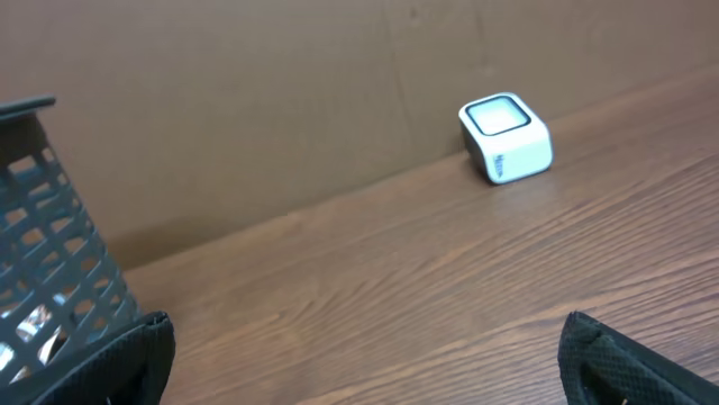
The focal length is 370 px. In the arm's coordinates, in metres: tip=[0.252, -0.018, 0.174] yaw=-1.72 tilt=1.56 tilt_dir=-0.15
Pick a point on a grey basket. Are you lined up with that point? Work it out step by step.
Grey basket: pixel (69, 303)
Spot straight below the gripper: below the picture
Error right in the picture: about -0.255 m
Error up in the picture: about 0.151 m
Picture right, in the arm's axes = (cos(yaw), sin(yaw)) = (cos(-1.72), sin(-1.72)) = (-0.149, -0.989)
Picture up, in the arm's axes = (-sin(yaw), cos(yaw)) = (0.989, -0.149)
Move = error right * picture right + error up * picture up = -0.255 * (-0.149, -0.989) + 0.151 * (0.989, -0.149) = (0.187, 0.230) m
New position = tip + move = (0.252, -0.018) + (0.187, 0.230) = (0.439, 0.212) m
Length of the move = sqrt(0.187^2 + 0.230^2) = 0.296 m
Lined up (within 0.02 m)? 0.296 >= 0.02, so no
